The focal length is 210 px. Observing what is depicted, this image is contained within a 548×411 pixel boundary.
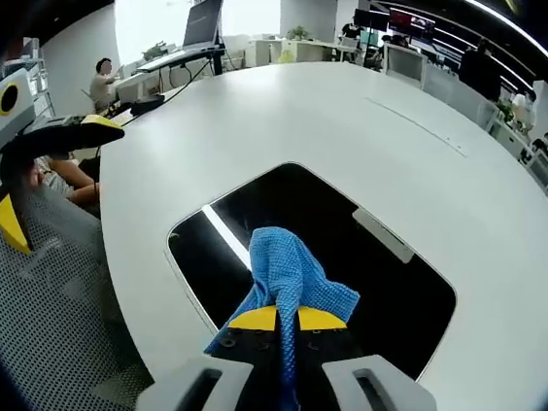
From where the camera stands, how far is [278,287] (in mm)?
109

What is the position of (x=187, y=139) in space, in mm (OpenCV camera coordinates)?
(-132, -102, 282)

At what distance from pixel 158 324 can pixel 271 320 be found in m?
0.097

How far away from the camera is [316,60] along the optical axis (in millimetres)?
3309

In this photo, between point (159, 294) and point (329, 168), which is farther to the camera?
point (329, 168)

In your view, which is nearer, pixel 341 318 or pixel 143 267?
pixel 341 318

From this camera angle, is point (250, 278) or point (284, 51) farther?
point (284, 51)

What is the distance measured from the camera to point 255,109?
0.348m

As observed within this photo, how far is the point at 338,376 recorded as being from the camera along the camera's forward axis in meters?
0.044

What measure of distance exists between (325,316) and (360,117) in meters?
0.364

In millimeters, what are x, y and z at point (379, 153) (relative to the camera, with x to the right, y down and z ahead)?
(148, -75, 255)

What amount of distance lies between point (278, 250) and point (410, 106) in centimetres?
59.9

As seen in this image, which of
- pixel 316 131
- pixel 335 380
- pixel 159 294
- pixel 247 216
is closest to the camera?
pixel 335 380

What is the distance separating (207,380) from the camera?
46mm

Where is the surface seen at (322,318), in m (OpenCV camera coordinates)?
(0.023, 0.053, 0.084)

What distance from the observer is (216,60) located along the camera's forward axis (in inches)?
28.70

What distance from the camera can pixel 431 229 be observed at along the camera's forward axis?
0.168 m

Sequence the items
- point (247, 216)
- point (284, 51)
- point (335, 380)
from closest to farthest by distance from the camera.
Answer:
point (335, 380) < point (247, 216) < point (284, 51)

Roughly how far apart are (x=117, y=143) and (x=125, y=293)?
13.10 inches

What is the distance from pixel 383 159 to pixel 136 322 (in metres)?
0.325

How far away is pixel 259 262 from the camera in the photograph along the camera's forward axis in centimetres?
13.4

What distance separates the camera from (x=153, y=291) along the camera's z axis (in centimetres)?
13.3

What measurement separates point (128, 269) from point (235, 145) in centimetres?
19.8
